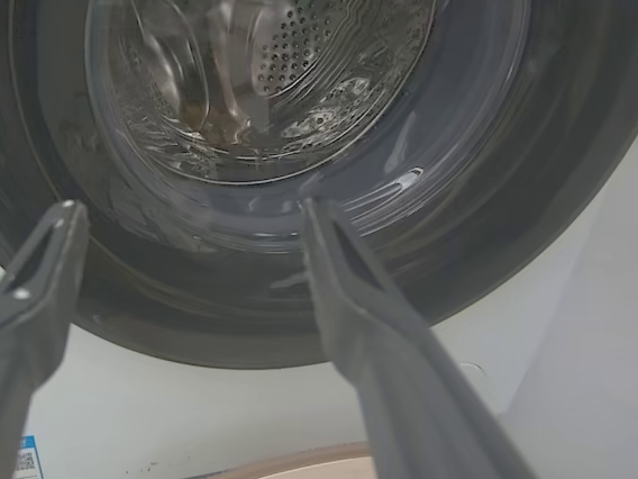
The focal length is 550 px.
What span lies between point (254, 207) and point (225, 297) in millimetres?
78

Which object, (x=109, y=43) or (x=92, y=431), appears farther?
(x=92, y=431)

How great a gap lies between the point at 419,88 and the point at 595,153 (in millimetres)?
140

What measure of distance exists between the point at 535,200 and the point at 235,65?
264mm

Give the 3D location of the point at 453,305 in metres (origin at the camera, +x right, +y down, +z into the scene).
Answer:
(0.112, 0.055, 0.517)

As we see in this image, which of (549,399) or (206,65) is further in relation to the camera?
(549,399)

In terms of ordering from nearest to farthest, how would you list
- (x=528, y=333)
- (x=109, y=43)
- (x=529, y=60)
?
1. (x=109, y=43)
2. (x=529, y=60)
3. (x=528, y=333)

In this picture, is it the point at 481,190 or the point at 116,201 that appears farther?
the point at 481,190

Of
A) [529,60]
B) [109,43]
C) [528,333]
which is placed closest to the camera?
[109,43]

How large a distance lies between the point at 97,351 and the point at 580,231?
18.35 inches

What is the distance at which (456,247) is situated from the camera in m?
0.490

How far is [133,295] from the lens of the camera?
1.303 feet

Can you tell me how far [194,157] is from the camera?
0.435 m

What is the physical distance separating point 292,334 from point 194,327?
0.085m

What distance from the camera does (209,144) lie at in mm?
437

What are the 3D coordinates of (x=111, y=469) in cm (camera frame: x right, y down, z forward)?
(-21.0, 23.6, 55.5)

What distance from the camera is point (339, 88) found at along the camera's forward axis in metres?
0.458

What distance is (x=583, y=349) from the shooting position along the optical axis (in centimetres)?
89.5

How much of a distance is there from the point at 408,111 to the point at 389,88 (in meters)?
0.026

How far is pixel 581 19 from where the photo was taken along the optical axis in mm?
410

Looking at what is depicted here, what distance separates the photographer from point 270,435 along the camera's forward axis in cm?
61.4

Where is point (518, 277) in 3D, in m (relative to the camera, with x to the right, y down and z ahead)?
(0.193, 0.035, 0.602)

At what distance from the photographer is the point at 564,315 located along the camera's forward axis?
949 mm
